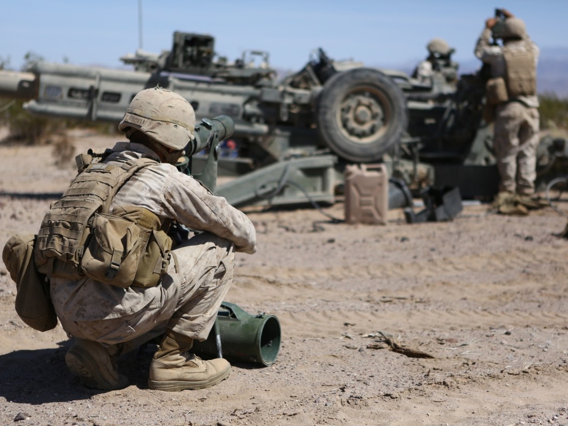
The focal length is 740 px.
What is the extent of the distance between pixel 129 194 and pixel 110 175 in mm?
125

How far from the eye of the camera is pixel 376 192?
30.3 ft

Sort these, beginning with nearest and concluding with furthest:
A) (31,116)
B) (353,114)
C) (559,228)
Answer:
(559,228) → (353,114) → (31,116)

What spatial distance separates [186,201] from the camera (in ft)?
11.5

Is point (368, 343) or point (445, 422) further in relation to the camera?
point (368, 343)

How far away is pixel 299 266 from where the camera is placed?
713 centimetres

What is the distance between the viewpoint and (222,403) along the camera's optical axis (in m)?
3.62

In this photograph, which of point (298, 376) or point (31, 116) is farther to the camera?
point (31, 116)

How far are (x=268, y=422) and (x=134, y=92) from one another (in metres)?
7.52

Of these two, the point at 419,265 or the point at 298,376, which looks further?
the point at 419,265

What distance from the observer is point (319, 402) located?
11.9 ft

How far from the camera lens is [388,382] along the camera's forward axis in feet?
12.9

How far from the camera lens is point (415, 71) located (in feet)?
42.5

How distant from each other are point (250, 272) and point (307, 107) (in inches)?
185

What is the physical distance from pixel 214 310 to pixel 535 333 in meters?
2.38

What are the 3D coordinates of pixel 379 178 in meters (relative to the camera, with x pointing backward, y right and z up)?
(-9.19, 1.18, 0.43)

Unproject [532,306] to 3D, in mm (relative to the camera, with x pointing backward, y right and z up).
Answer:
(-5770, 1938, -730)

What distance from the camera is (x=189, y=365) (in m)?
3.80

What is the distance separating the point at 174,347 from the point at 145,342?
244 mm

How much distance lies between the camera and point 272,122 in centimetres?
1075

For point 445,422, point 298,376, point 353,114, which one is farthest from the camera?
point 353,114

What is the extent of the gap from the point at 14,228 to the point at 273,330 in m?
4.91

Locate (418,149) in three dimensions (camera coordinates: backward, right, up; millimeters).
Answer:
(-11405, 2075, 972)
